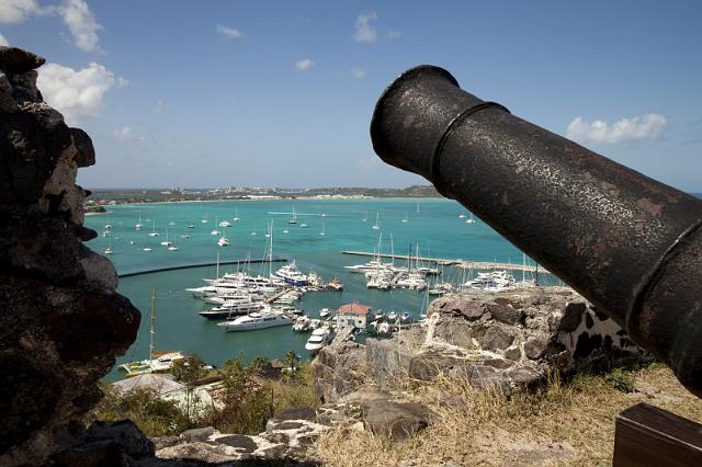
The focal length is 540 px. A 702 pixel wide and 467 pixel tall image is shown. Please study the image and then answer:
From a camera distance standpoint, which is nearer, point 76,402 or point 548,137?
point 548,137

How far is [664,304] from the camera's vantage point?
133 centimetres

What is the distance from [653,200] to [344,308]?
37.6 m

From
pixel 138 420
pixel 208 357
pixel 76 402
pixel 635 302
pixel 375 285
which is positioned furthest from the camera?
pixel 375 285

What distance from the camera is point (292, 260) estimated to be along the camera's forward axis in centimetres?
6562

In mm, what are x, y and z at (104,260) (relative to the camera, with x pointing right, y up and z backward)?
(-1038, -113, -2258)

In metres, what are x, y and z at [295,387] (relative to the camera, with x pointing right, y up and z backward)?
(-1.03, -2.88, -10.00)

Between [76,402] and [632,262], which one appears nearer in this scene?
[632,262]

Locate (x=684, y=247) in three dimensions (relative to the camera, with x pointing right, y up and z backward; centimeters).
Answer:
(83, -3, -134)

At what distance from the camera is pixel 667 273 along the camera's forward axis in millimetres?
1334

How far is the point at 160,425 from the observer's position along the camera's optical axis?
281 inches

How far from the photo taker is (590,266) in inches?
59.2

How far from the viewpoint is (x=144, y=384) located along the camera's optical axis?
13250 mm

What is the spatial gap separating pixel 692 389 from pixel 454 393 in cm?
310

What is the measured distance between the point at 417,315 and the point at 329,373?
34387 millimetres

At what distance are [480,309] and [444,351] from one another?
1.71 feet

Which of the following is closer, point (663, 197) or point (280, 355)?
point (663, 197)

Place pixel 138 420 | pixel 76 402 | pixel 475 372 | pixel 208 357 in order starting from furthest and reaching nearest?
pixel 208 357, pixel 138 420, pixel 475 372, pixel 76 402

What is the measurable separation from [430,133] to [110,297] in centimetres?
141

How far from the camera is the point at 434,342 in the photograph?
5215 mm

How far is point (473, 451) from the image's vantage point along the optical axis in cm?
346

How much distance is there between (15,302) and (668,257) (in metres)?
2.11

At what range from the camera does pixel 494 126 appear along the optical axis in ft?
5.95
